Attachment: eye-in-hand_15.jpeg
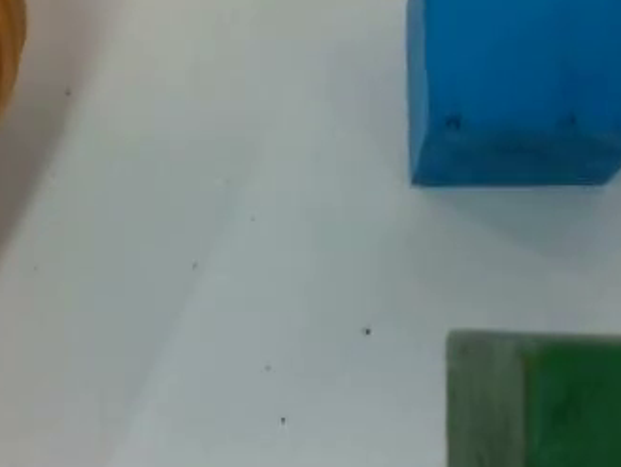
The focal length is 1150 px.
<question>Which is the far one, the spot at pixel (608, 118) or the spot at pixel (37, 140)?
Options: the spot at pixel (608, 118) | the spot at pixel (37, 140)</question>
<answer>the spot at pixel (37, 140)</answer>
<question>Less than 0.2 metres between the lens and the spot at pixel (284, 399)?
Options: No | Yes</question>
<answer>No</answer>
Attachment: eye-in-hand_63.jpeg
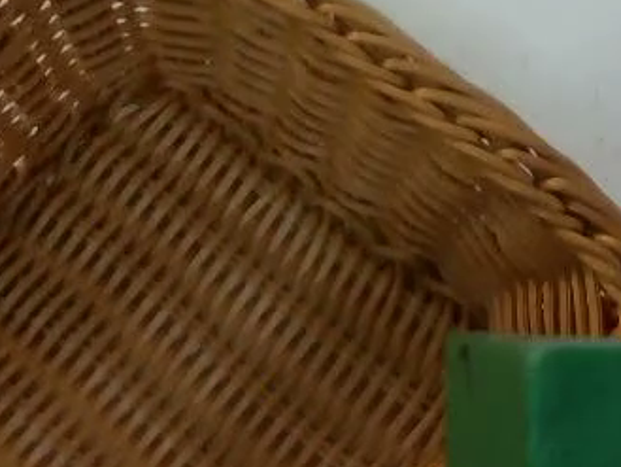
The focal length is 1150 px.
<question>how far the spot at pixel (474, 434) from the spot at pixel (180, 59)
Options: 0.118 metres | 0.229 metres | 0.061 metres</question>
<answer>0.229 metres</answer>
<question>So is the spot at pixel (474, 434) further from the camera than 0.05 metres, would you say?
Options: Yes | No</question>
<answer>Yes</answer>
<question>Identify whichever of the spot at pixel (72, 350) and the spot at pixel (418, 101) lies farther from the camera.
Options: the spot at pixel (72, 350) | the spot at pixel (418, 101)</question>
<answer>the spot at pixel (72, 350)</answer>
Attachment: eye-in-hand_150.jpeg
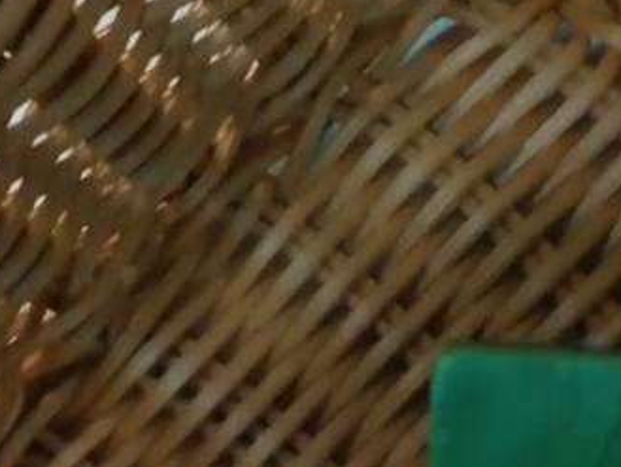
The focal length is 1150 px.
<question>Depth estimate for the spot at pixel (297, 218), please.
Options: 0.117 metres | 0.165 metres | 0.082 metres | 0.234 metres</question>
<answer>0.165 metres</answer>
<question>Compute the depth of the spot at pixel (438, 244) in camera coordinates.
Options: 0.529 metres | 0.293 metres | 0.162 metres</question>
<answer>0.162 metres</answer>
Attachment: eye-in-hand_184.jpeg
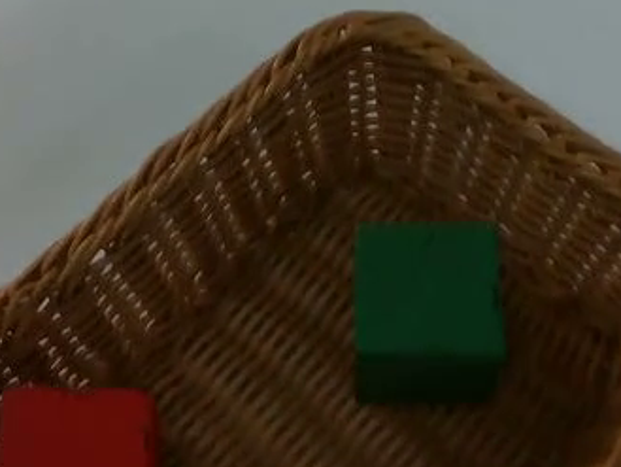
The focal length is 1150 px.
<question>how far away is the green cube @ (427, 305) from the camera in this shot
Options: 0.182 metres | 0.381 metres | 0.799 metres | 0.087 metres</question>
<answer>0.381 metres</answer>
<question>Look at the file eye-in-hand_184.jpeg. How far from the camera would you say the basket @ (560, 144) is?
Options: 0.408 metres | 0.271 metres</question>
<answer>0.408 metres</answer>
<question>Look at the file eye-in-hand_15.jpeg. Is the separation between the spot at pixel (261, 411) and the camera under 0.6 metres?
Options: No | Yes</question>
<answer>Yes</answer>
